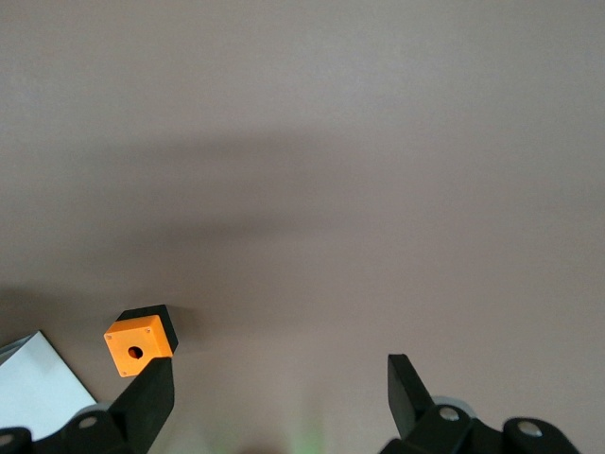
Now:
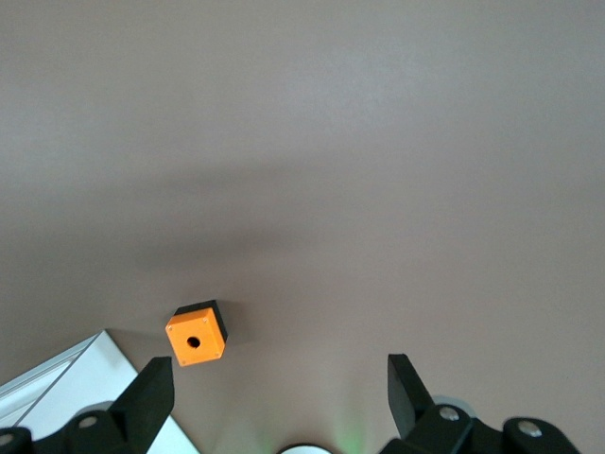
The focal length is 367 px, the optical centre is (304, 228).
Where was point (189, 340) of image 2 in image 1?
[131, 349]
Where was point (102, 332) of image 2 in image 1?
[36, 333]
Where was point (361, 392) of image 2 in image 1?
[320, 407]
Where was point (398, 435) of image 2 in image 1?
on the gripper
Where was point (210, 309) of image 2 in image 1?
[156, 316]
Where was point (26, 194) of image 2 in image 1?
out of view
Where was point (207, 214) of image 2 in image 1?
[157, 211]
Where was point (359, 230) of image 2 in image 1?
[326, 238]
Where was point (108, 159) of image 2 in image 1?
[42, 142]
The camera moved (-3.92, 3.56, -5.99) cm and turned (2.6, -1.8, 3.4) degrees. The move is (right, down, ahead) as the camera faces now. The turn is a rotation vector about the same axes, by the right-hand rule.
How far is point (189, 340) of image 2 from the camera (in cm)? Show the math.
Match in image 1: (131, 349)
Lens distortion: small
With the camera's turn undone = (131, 349) rotated by (-2.6, 1.8, -3.4) degrees = (150, 376)
Parallax in x = 150 − 189 = -39 px
Pixels from centre = 150 − 304 = -154 px
Depth = (focal length × move right − pixels from centre × move ahead) ÷ parallax = (367 × (-3.92) − (-154) × (-5.99)) ÷ (-39) = (-1438.64 − 922.46) ÷ (-39) = -2361.1 ÷ (-39) = 60.5 cm
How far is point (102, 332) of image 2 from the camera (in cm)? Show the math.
Match in image 1: (36, 333)
Lens distortion: small
With the camera's turn undone = (36, 333) rotated by (-2.6, 1.8, -3.4) degrees = (57, 364)
Parallax in x = 57 − 102 = -45 px
Pixels from centre = 57 − 304 = -247 px
Depth = (focal length × move right − pixels from centre × move ahead) ÷ parallax = (367 × (-3.92) − (-247) × (-5.99)) ÷ (-45) = (-1438.64 − 1479.53) ÷ (-45) = -2918.17 ÷ (-45) = 64.8 cm
